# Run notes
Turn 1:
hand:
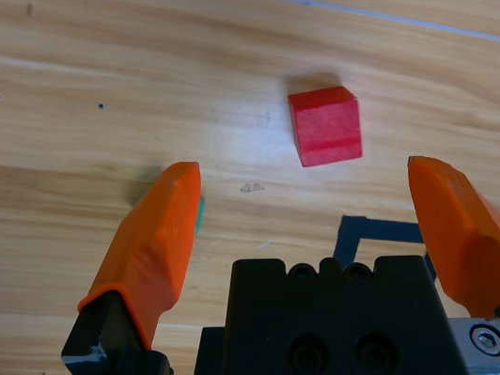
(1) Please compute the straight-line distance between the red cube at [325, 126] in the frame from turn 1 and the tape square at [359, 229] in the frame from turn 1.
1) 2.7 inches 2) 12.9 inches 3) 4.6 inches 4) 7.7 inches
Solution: 3)
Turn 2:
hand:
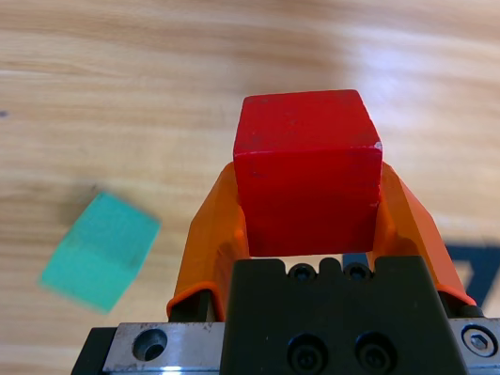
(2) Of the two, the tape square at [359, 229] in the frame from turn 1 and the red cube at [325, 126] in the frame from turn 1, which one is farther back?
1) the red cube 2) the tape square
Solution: 2)
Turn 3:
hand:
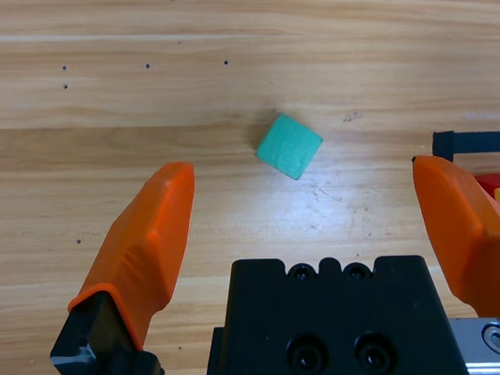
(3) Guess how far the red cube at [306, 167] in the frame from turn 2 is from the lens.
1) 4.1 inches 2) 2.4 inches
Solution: 1)
